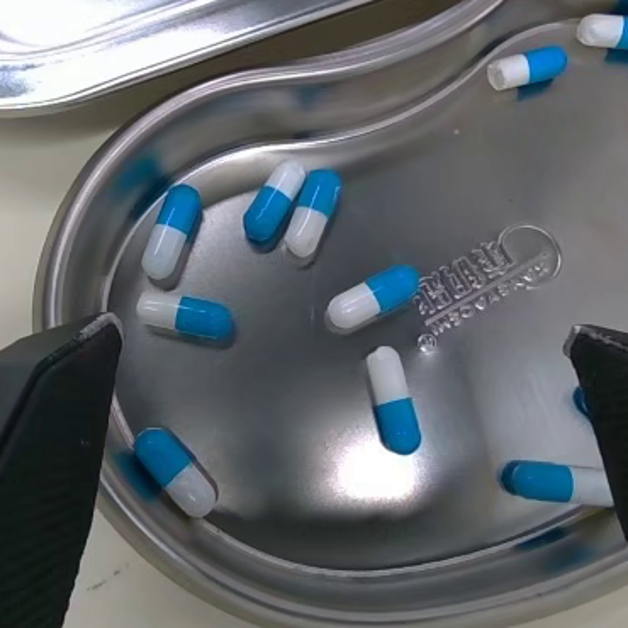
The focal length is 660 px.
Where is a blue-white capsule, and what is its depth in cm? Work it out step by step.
Location: (179, 219)
Edge pixels: (154, 278), (190, 187)
Apparent size = sqrt((190 - 154)^2 + (278 - 187)^2) = 98 px
Physical size: about 2.1 cm
Distance from the camera = focal length * physical size / apparent size = 660 * 2.1 / 98 = 14.1 cm
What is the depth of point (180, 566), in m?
0.110
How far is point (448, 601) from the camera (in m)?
0.119
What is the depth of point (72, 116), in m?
0.151
